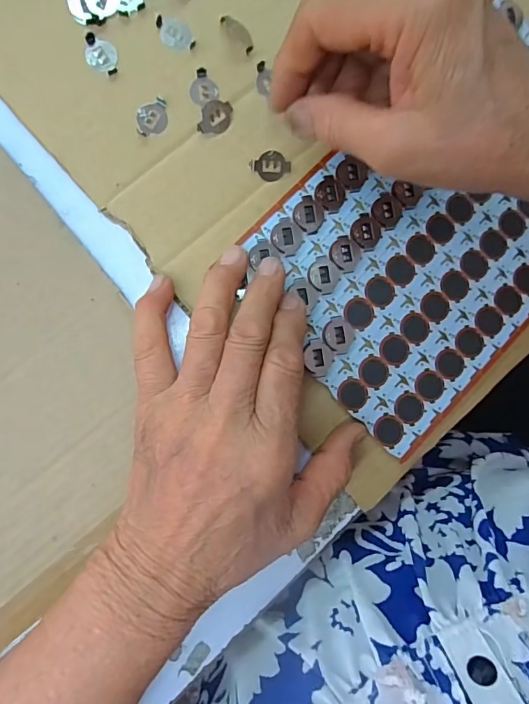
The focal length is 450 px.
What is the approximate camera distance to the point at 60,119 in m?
0.242

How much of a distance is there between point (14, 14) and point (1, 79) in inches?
1.39

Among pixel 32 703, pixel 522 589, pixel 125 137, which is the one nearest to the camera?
pixel 32 703

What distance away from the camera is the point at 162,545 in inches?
7.83

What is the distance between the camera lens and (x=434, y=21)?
6.27 inches

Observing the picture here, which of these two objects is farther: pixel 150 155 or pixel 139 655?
pixel 150 155

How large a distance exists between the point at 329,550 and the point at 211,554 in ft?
0.329

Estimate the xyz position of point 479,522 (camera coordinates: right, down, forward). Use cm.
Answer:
(12.2, 9.6, 25.3)

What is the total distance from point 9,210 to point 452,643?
11.96 inches

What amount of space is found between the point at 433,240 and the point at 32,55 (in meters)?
0.244

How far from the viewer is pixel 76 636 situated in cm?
19.3

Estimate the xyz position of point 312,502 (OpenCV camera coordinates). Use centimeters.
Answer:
(2.4, 7.5, 22.4)

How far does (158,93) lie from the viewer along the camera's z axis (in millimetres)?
248

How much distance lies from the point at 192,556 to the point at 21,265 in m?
0.171

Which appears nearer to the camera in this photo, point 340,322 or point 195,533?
point 195,533

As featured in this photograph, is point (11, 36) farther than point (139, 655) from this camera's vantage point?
Yes

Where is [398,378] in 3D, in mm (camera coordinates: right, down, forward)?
(78, 16, 261)

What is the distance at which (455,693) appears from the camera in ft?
0.606

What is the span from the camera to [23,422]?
236 mm

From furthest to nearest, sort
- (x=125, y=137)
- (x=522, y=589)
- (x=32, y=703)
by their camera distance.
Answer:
1. (x=125, y=137)
2. (x=522, y=589)
3. (x=32, y=703)

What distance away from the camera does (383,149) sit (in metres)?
0.192

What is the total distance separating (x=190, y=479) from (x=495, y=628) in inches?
6.07

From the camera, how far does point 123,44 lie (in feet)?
0.807
